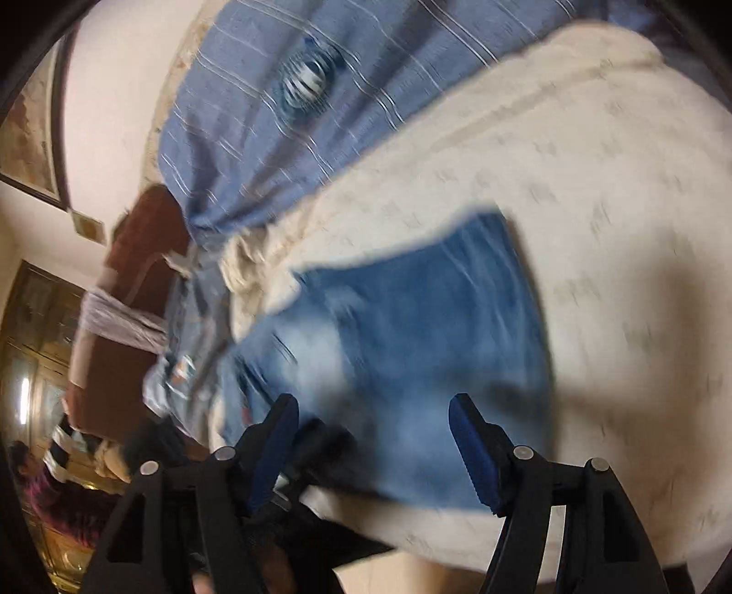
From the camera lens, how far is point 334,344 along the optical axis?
26.8 centimetres

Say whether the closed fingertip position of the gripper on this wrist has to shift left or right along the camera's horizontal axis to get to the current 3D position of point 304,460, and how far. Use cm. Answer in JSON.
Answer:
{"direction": "left", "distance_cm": 4.4}

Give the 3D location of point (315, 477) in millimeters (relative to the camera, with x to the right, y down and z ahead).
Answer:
(-36, 101, 159)

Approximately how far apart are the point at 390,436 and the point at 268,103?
529mm

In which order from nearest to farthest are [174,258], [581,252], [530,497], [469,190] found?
[530,497], [581,252], [469,190], [174,258]

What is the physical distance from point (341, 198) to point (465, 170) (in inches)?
8.52

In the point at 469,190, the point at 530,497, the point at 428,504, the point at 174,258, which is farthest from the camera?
the point at 174,258

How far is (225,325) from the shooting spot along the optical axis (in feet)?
1.67

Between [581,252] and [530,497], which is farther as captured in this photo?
[581,252]

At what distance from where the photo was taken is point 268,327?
0.34 metres

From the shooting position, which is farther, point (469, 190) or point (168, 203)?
point (168, 203)

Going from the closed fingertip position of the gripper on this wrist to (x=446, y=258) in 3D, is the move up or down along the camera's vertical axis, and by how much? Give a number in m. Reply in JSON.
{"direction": "up", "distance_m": 0.075}

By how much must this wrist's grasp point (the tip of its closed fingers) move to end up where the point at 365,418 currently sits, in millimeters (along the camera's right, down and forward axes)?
(-5, 39, 80)

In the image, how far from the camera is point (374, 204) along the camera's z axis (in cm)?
30.8

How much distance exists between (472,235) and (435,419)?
114 mm

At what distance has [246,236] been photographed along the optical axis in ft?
1.71

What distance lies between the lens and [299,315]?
308 millimetres

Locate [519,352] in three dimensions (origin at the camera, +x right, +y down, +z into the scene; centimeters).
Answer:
(7.7, 1.6, 13.1)

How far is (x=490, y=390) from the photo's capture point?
13.9 cm

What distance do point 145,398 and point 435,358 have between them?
2.449 feet

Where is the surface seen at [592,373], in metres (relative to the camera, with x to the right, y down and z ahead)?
(0.112, 0.026, 0.108)

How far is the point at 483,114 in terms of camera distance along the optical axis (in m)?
0.21

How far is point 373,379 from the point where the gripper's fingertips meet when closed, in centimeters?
7.7

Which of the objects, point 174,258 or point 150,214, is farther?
point 150,214

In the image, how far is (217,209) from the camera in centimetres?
54.4

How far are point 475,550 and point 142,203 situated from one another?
52.91 inches

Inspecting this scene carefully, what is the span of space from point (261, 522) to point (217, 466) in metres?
0.08
